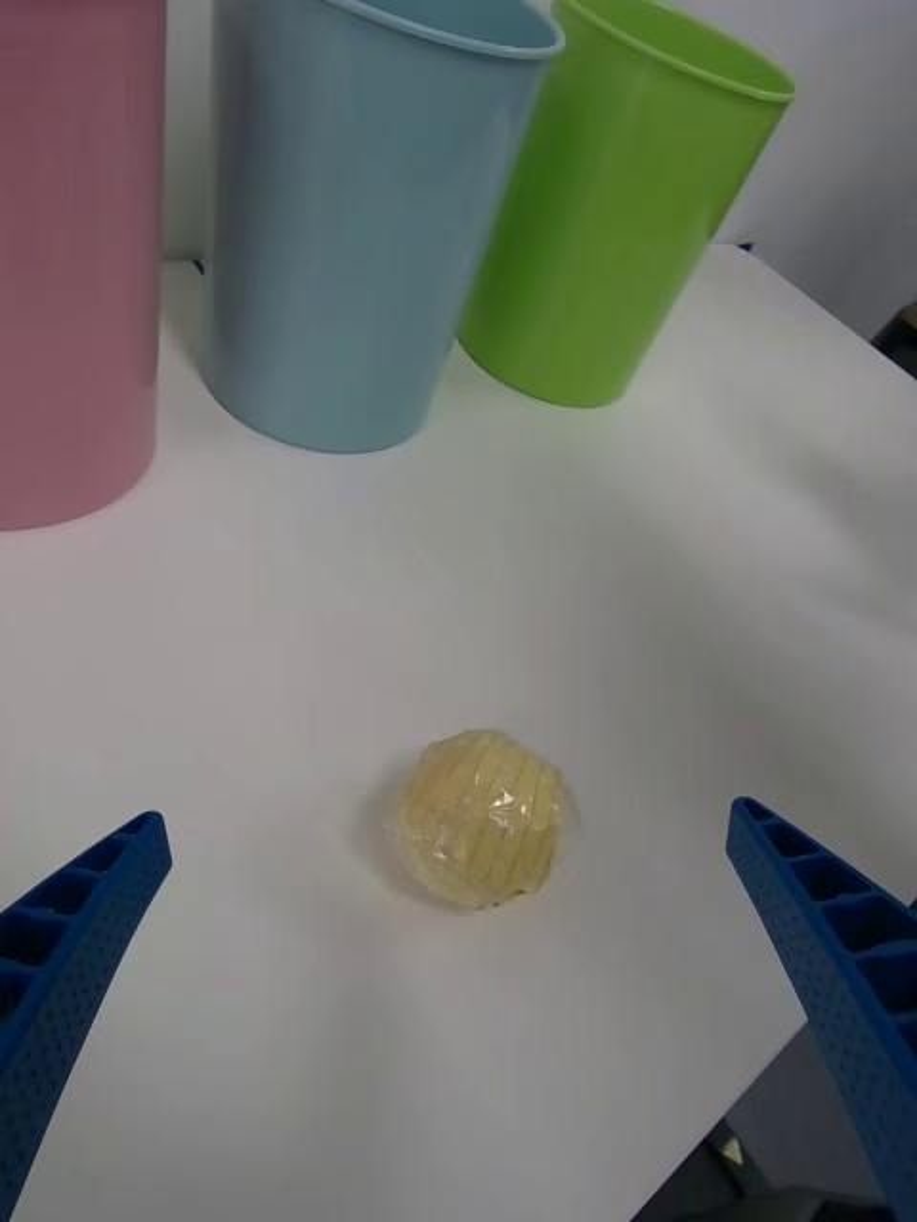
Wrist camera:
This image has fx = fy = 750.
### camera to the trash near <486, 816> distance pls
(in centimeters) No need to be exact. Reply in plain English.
Seen from the camera, the trash near <486, 816> lies at a depth of 28 centimeters.

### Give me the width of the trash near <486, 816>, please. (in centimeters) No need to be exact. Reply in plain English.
A grasp on the trash near <486, 816> requires a jaw opening of about 7 centimeters.

